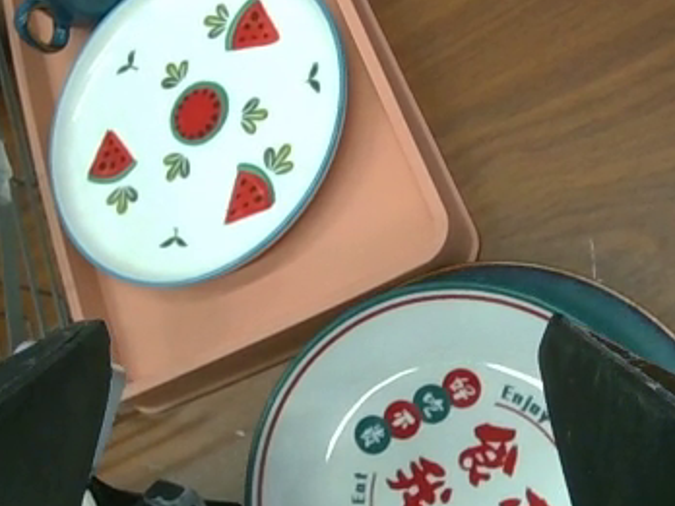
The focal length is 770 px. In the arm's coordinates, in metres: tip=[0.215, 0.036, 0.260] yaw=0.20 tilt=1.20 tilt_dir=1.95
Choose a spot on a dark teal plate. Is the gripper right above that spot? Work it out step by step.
Dark teal plate: pixel (561, 291)
Going straight down, the gripper lands at: (547, 412)
Offset right in the picture ≈ 0.016 m
Offset up in the picture ≈ 0.052 m
Picture right, in the arm's axes = (cos(yaw), sin(yaw)) = (cos(0.20), sin(0.20)) = (0.980, 0.199)
Picture up, in the arm's axes = (-sin(yaw), cos(yaw)) = (-0.199, 0.980)
Move = offset right · picture right + offset up · picture up = 0.016 · (0.980, 0.199) + 0.052 · (-0.199, 0.980) = (0.005, 0.054) m
Goal = tip + move = (0.215, 0.036) + (0.005, 0.054) = (0.220, 0.090) m
Distance to move = √(0.005² + 0.054²) = 0.054 m
Lined up (within 0.02 m)? 0.054 ≥ 0.02, so no
